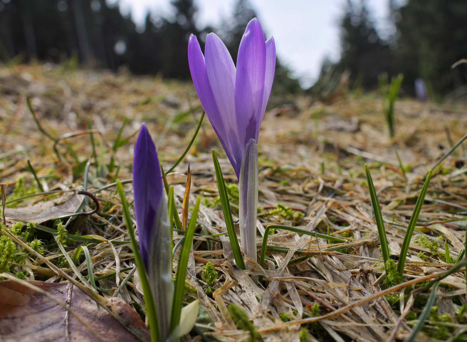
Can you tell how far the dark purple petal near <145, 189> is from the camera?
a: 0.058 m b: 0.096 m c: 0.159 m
b

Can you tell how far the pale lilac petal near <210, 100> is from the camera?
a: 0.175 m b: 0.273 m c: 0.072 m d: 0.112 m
d

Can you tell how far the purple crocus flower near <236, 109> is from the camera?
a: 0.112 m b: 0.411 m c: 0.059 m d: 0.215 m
a

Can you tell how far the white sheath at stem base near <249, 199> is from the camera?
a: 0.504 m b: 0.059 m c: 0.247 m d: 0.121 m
d

